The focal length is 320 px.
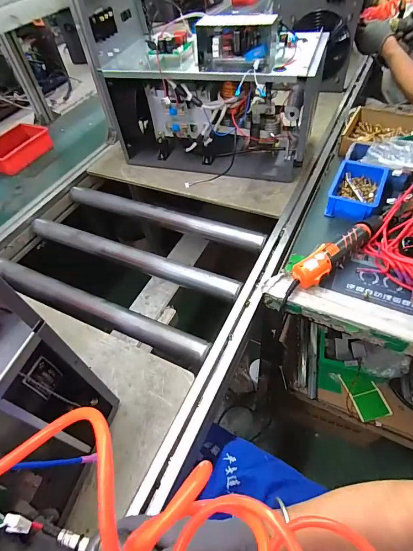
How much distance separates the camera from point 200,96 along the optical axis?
767mm

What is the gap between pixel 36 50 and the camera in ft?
4.263

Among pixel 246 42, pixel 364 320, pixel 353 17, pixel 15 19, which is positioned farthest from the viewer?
pixel 353 17

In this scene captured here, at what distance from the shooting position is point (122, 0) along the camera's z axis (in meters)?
0.773

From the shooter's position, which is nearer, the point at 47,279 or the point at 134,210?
the point at 47,279

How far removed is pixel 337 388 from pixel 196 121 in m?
0.787

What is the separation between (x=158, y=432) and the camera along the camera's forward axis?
47.0cm

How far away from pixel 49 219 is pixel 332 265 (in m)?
0.738

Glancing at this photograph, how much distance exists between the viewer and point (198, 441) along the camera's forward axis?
0.481m

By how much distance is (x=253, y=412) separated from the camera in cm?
114.5

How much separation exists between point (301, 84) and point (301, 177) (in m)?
0.223

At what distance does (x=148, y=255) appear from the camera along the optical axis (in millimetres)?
728

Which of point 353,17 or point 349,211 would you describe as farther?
point 353,17

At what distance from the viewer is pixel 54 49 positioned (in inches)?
51.97

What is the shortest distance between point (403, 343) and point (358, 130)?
0.641m

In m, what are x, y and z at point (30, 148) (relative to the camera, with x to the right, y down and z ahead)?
(-0.546, -0.394, 0.980)

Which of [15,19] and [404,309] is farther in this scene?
[15,19]

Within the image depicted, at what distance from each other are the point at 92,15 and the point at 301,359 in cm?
97.8

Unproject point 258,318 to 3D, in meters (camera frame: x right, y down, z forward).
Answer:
(0.191, 0.158, 1.156)

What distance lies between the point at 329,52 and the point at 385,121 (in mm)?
372

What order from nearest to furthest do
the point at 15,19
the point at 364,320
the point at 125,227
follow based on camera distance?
the point at 364,320, the point at 15,19, the point at 125,227

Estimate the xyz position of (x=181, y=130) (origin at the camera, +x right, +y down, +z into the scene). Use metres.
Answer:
(-0.064, -0.380, 0.831)

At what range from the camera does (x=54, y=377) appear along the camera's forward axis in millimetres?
418
